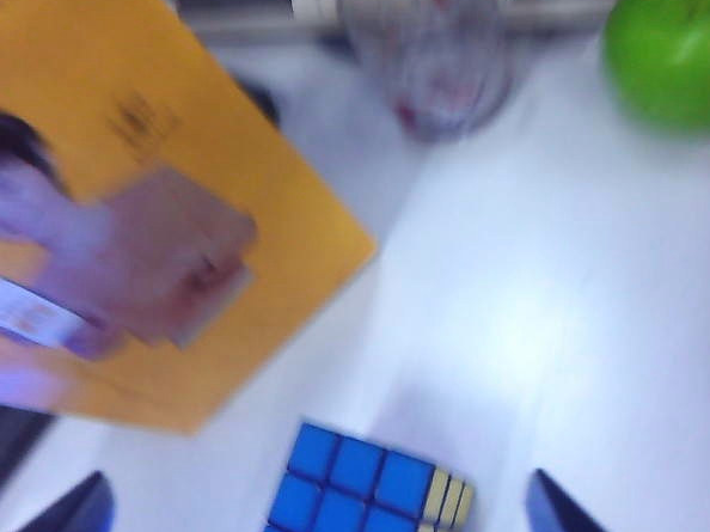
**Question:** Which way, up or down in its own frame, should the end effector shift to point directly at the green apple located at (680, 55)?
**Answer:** up

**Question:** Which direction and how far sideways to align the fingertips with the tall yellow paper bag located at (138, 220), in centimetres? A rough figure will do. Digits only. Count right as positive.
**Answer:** -8

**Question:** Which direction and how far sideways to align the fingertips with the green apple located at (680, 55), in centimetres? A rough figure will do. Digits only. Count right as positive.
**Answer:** 13

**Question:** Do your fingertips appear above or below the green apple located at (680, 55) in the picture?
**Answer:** below

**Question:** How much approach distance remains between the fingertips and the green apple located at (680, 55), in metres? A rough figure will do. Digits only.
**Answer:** 0.18

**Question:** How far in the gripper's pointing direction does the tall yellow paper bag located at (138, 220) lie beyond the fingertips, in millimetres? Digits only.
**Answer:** 115

